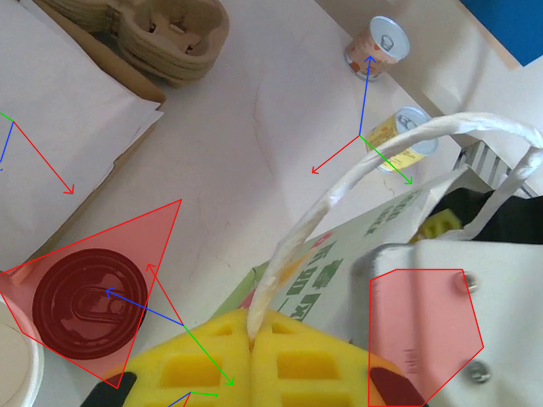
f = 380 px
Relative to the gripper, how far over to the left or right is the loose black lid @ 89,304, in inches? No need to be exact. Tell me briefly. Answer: Approximately 5 inches left.
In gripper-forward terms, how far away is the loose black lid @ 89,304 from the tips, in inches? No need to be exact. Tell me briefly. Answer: 7 inches along the approach axis.
